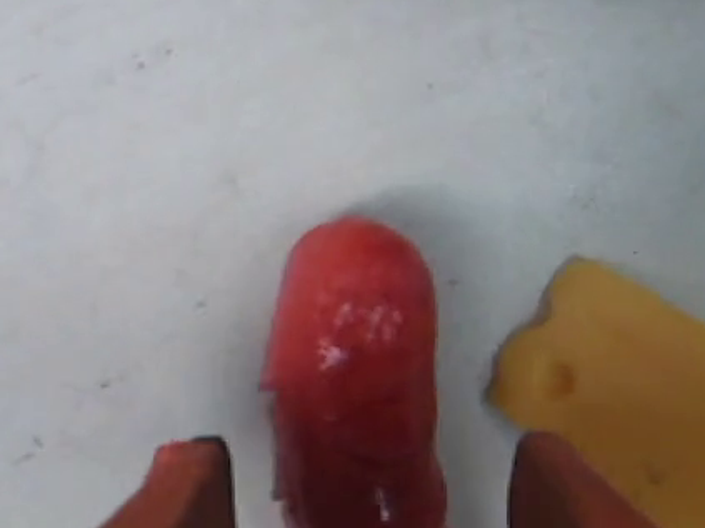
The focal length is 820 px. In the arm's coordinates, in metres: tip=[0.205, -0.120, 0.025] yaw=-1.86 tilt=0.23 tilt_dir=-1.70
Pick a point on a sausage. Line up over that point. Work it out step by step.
Sausage: pixel (359, 420)
Where the gripper would land: (364, 472)
Gap right in the image ≈ 0.000 m
Gap up in the image ≈ 0.008 m
Image right, in the arm's axes = (cos(yaw), sin(yaw)) = (cos(-1.86), sin(-1.86)) = (-0.285, -0.958)
Image up, in the arm's axes = (-sin(yaw), cos(yaw)) = (0.958, -0.285)
Move = gap right · image right + gap up · image up = 0.000 · (-0.285, -0.958) + 0.008 · (0.958, -0.285) = (0.008, -0.002) m
Goal = tip + move = (0.205, -0.120) + (0.008, -0.002) = (0.213, -0.122) m
Length of the move = √(0.008² + (-0.002)²) = 0.008 m
Lined up before the move (within 0.02 m)? 0.008 < 0.02, so yes
